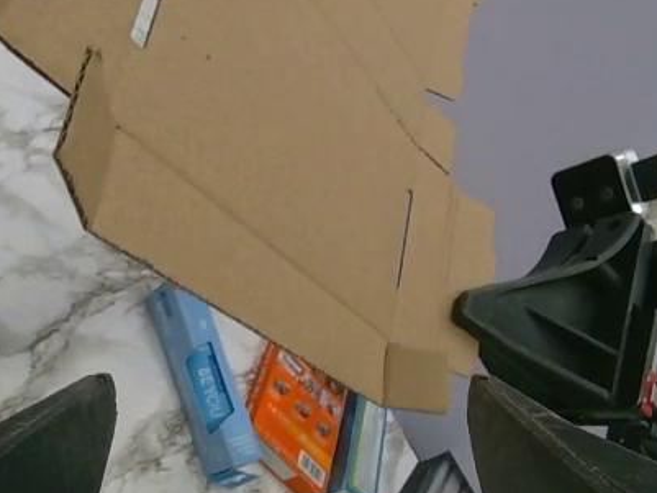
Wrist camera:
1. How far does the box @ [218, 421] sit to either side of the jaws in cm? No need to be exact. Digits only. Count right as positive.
-7
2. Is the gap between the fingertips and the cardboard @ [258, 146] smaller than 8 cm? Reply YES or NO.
YES.
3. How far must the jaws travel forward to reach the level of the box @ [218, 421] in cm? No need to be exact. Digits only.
18
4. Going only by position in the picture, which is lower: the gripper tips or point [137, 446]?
Point [137, 446].
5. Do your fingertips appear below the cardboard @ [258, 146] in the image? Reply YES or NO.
YES.
